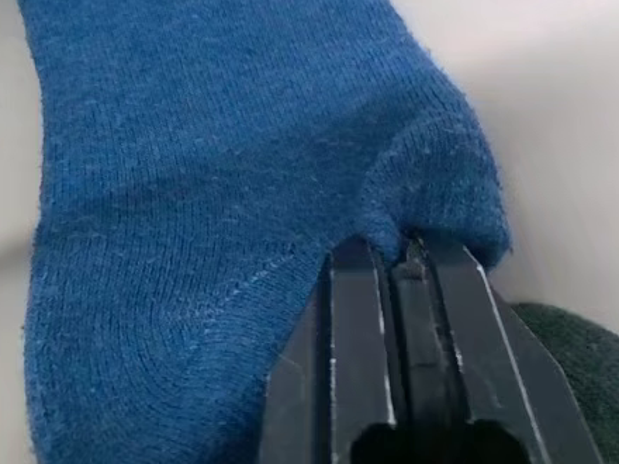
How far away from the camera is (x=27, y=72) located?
119 mm

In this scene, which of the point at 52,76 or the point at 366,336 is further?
the point at 52,76

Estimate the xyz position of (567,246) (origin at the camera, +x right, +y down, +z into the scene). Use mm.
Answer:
(47, 3, 100)

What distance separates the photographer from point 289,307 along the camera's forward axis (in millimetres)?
92

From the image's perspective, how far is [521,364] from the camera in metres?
0.062

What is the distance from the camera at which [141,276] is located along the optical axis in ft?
0.317

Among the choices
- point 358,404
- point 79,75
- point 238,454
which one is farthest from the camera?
point 79,75

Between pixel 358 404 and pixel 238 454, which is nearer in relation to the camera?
pixel 358 404

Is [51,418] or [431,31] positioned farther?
[431,31]

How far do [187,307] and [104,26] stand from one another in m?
0.064

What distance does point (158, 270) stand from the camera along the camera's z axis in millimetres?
97

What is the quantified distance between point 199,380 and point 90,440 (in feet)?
0.057

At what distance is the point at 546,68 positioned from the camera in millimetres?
118

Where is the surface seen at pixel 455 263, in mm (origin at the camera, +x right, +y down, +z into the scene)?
(20, 4, 77)

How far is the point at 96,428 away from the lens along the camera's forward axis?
85 millimetres

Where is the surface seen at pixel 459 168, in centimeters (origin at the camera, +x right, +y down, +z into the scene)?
(2.5, -1.1, 9.1)

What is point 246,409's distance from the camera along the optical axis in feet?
0.272

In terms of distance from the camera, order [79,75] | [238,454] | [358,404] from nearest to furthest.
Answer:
1. [358,404]
2. [238,454]
3. [79,75]

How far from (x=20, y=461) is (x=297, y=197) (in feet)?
0.198

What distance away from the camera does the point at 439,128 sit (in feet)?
0.305

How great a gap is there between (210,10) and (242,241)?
2.13 inches

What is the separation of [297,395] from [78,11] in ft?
0.323

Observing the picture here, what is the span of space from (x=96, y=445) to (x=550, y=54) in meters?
0.116
